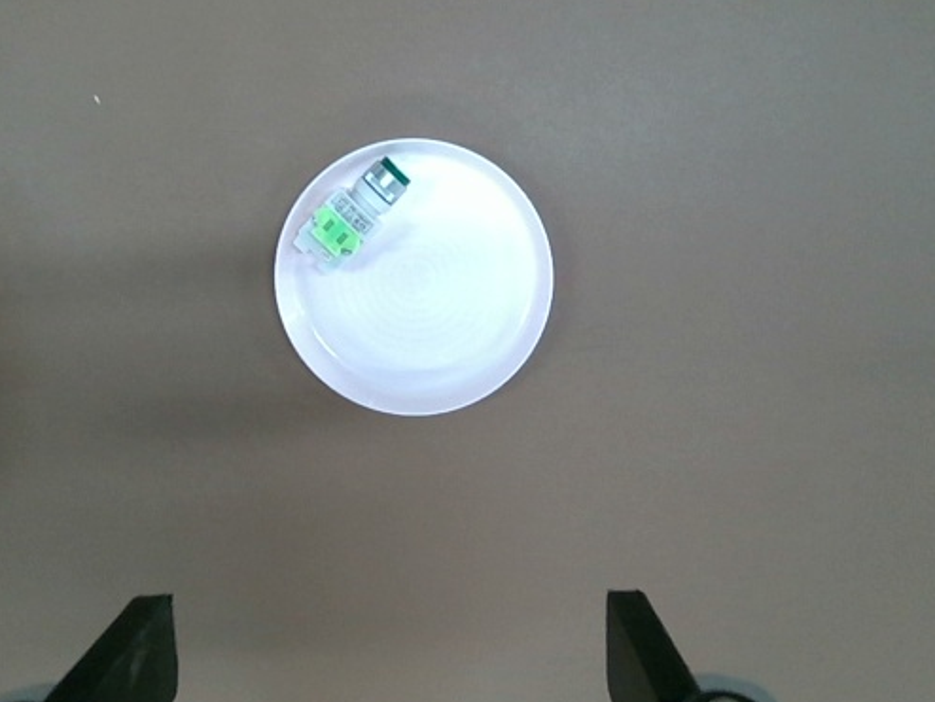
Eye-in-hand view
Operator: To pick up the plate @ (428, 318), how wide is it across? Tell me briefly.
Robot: Roughly 18.4 cm.
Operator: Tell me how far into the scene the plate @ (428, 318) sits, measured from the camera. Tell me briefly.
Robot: The plate @ (428, 318) sits about 50.4 cm away.
